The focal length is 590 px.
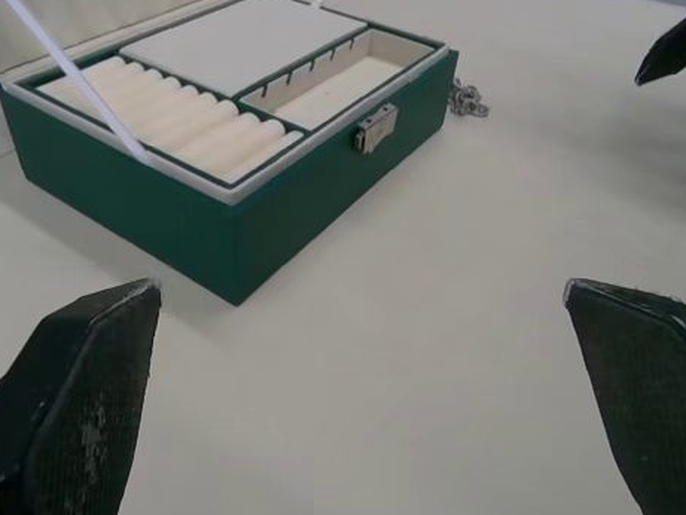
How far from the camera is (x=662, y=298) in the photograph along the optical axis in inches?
3.26

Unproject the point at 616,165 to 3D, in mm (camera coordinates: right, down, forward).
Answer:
(181, -61, 394)

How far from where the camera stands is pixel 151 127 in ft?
0.925

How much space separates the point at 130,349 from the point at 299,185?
197mm

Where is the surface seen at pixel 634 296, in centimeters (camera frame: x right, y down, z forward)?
(4.2, 0.6, 8.6)

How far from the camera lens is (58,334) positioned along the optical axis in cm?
7.0

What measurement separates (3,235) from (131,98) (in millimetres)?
99

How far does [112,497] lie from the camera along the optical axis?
75mm

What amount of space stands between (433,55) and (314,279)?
16.6 centimetres

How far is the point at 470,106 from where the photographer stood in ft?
1.432

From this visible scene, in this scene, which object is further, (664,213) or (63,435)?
(664,213)

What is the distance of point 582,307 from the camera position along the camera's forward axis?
97 mm

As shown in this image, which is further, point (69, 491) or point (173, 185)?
point (173, 185)

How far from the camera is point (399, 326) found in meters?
0.274

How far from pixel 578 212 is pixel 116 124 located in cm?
26.1

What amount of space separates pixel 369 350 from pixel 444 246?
8.6 cm

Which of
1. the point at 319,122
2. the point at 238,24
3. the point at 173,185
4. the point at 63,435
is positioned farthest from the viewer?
the point at 238,24

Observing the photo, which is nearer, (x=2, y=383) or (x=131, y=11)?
(x=2, y=383)

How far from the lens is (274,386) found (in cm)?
24.4

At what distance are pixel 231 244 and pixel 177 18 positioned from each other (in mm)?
211

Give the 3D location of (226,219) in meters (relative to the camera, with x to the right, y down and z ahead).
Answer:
(-0.048, -0.016, 0.242)

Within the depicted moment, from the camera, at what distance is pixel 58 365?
0.213 feet

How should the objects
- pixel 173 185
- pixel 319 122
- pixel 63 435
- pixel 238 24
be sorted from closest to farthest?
pixel 63 435 → pixel 173 185 → pixel 319 122 → pixel 238 24
